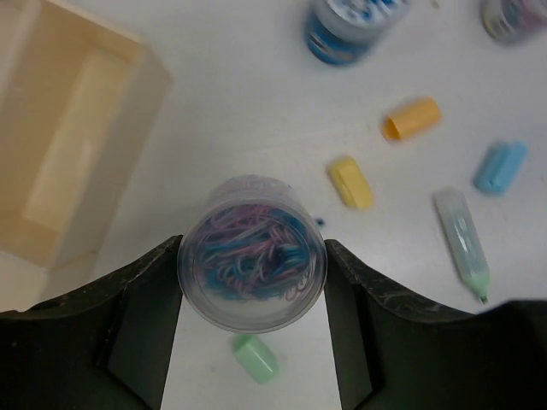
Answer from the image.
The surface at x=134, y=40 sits 8.5 inches from the camera.
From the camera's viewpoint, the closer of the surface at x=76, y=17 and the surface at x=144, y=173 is the surface at x=76, y=17.
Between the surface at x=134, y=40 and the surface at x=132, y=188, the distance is 4.9 inches.
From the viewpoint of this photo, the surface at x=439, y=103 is 11.6 inches away.
